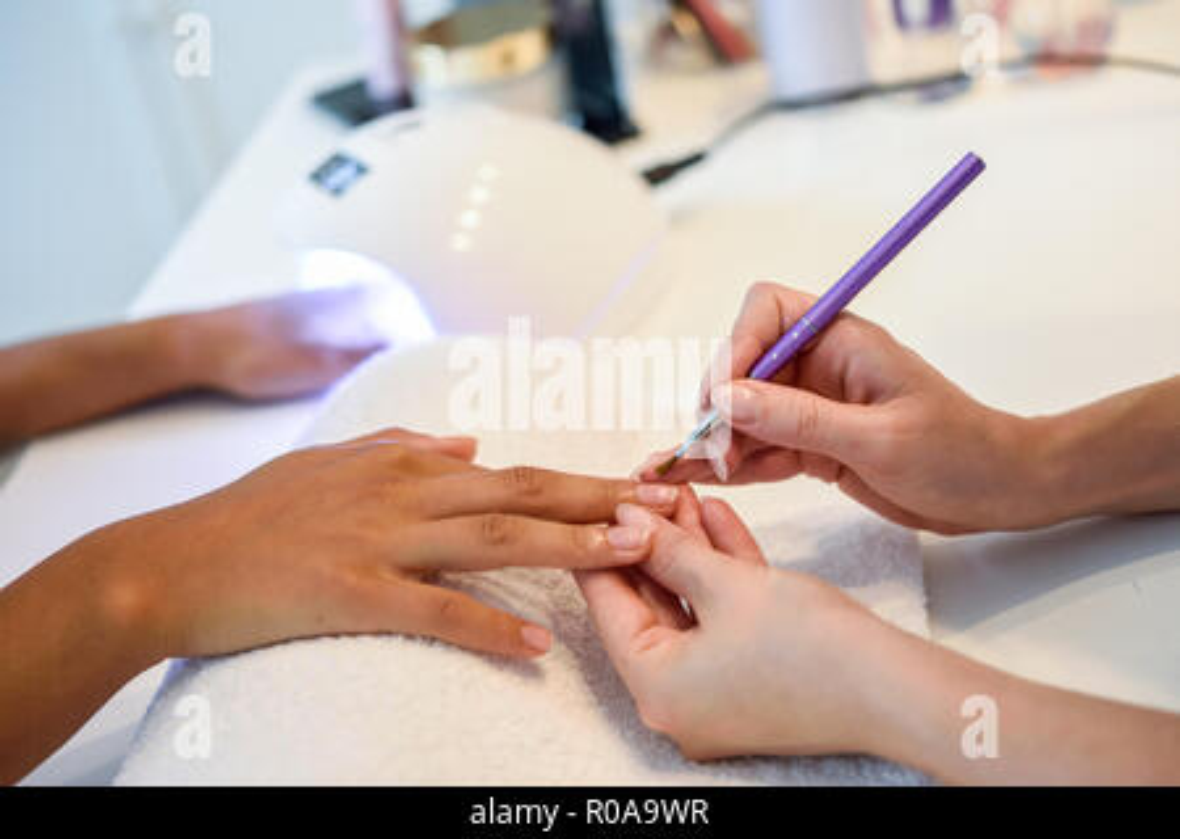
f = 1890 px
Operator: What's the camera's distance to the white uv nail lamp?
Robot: 83.1 centimeters.
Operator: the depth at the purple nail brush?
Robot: 65.0 centimeters.
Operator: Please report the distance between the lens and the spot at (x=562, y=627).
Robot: 64.9 centimeters.
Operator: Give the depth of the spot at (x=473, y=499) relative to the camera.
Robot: 66.6 centimeters.
